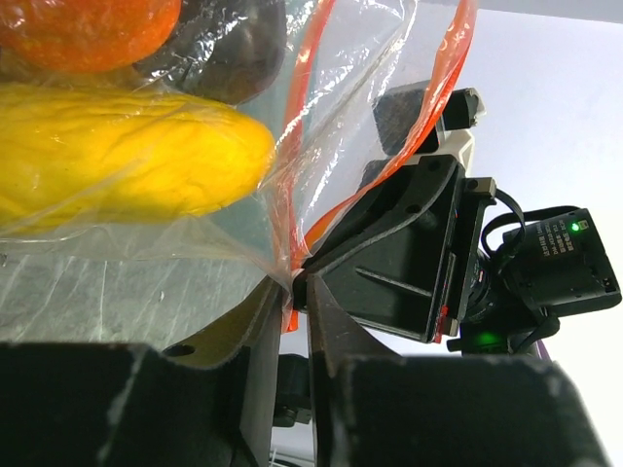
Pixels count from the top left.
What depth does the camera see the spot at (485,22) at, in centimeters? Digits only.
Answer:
78.5
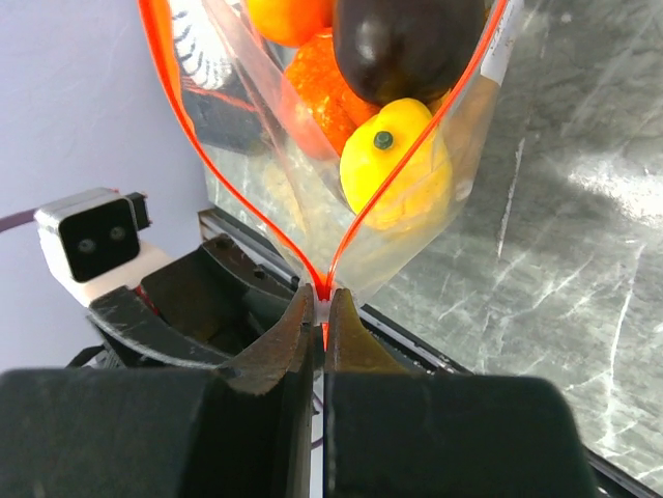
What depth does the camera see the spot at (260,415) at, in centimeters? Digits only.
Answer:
4.7
